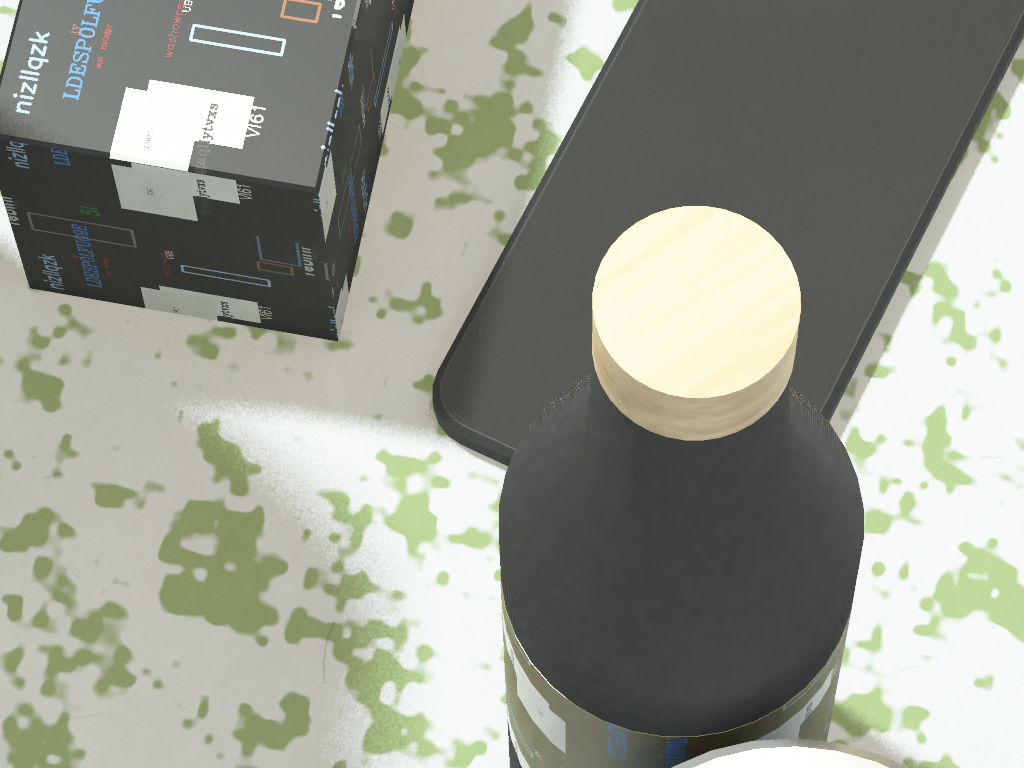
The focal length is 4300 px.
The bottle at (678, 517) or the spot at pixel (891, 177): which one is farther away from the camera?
The spot at pixel (891, 177)

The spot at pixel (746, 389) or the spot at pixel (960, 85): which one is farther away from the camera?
The spot at pixel (960, 85)

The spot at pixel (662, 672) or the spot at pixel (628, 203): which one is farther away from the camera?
The spot at pixel (628, 203)

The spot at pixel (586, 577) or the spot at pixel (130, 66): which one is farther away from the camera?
The spot at pixel (130, 66)

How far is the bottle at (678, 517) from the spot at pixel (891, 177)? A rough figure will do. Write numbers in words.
Twenty-three centimetres

